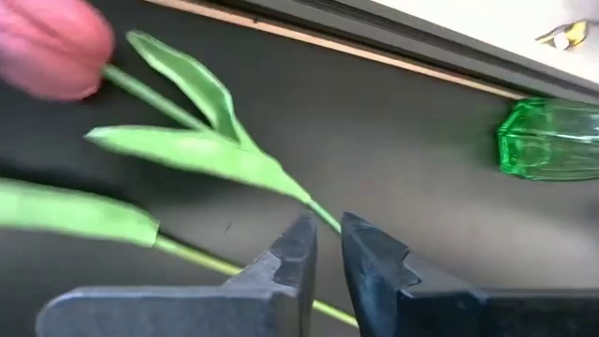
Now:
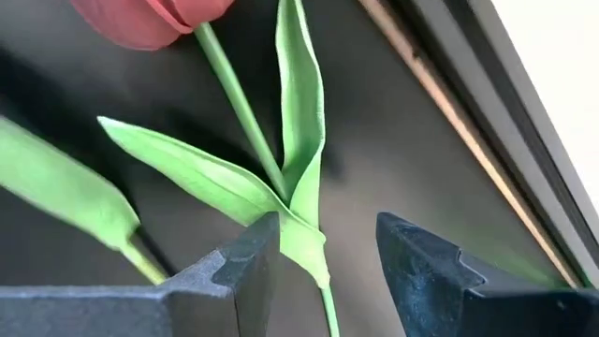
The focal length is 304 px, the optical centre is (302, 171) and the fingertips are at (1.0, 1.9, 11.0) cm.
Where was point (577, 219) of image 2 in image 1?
[474, 54]
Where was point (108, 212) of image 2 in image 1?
[136, 221]
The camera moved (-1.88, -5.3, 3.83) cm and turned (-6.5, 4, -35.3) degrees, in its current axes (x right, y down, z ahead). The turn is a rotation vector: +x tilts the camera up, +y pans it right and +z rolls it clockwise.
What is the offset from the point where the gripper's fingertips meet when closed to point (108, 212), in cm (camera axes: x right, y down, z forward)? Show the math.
Match in image 1: (136, 221)
Lens distortion: small
Corrected for the turn = (136, 221) rotated by (6.5, -4, 35.3) degrees = (119, 73)
Shift in y = 73 - 212 = -139 px
Pixels from centre = 73 - 171 = -98 px
Depth = (focal length · move down - pixels from centre · move ahead) / shift = (304 · (-5.3) - (-98) · 3.83) / (-139) = (-1611.2 - (-375.34)) / (-139) = -1235.86 / (-139) = 8.9 cm
Right of the camera = (x - centre x) · depth / focal length = (108 - 302) · 8.9 / 304 = -5.7 cm
Down from the camera = (y - centre y) · depth / focal length = (212 - 171) · 8.9 / 304 = 1.2 cm
Offset = (right, down, depth) - fingertips = (-5.7, 1.2, 8.9) - (1.0, 1.9, 11.0) = (-6.7, -0.7, -2.1) cm
If I closed now, would that point be between the fingertips? no
